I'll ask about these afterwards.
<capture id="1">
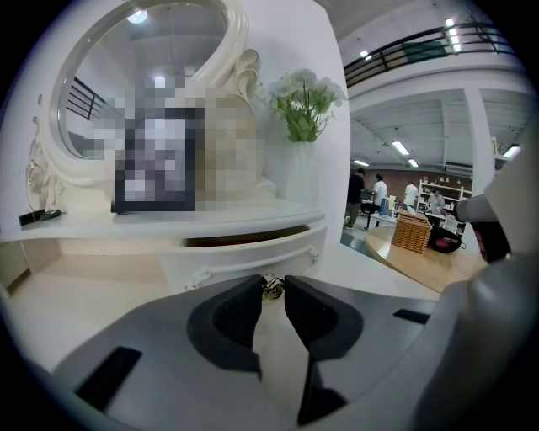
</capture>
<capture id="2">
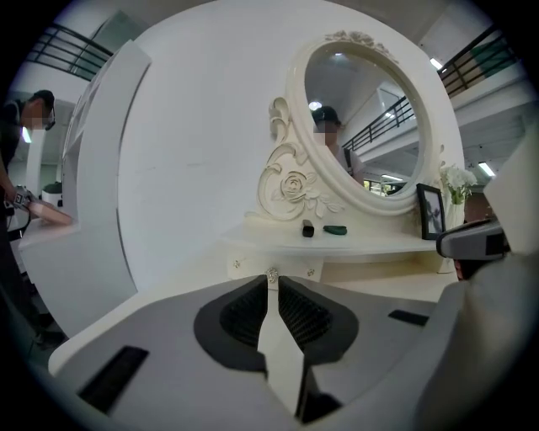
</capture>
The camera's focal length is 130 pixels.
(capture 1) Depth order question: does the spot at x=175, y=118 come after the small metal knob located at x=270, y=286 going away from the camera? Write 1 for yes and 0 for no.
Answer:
1
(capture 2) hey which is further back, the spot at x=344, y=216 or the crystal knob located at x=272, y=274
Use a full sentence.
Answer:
When the spot at x=344, y=216 and the crystal knob located at x=272, y=274 are compared by camera distance, the farther is the spot at x=344, y=216.
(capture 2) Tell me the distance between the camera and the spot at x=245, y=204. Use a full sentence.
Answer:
Seen from the camera, the spot at x=245, y=204 lies at a depth of 35.1 cm.
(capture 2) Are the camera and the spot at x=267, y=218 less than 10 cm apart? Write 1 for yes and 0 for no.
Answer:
0
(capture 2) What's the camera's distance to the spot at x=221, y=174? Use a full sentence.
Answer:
The spot at x=221, y=174 is at a depth of 35.3 cm.
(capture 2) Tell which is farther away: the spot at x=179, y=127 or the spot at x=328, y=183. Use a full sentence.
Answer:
Of the spot at x=179, y=127 and the spot at x=328, y=183, the one with the larger depth is the spot at x=179, y=127.
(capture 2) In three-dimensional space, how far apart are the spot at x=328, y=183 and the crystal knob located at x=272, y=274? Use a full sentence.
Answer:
The vector from the spot at x=328, y=183 to the crystal knob located at x=272, y=274 has a length of 23.5 cm.
